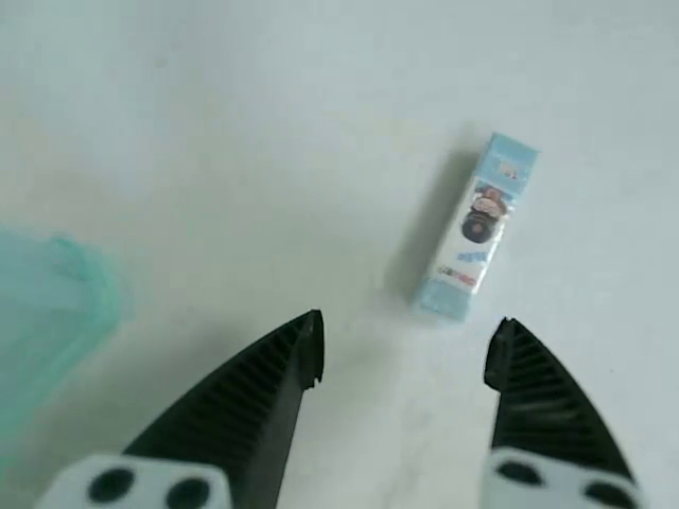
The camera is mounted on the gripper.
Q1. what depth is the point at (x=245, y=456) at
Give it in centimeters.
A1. 8.4 cm

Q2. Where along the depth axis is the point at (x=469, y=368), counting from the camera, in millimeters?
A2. 158 mm

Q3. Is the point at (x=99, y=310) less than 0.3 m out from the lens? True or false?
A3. True

